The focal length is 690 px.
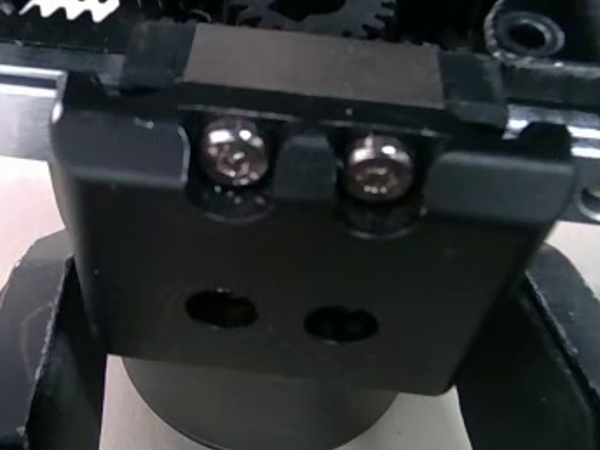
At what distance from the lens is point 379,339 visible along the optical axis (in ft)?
0.207

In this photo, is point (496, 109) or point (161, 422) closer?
point (496, 109)

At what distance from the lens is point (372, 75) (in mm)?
56

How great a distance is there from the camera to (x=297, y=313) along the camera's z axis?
0.061m

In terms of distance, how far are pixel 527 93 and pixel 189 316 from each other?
35 mm

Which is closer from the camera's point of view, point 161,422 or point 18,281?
point 18,281

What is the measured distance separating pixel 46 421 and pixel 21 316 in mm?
11

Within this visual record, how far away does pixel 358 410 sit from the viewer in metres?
0.087

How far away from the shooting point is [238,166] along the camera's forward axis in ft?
0.175

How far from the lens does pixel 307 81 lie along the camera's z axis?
54mm

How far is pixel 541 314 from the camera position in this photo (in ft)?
0.230

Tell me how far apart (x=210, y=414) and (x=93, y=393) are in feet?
0.052

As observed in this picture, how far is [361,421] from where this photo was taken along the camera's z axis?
0.300 ft

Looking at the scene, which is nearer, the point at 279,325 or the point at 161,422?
the point at 279,325

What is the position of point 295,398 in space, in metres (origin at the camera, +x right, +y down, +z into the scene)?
(-0.001, 0.019, 0.079)

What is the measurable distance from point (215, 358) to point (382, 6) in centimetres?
3.7

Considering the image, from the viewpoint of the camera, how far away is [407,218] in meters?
0.056

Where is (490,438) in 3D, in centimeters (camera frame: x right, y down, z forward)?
(2.0, 2.3, 7.8)

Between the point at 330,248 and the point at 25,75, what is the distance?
0.029m

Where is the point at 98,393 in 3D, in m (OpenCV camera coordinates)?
(-0.022, 0.019, 0.075)

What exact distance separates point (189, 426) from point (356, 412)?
0.070ft
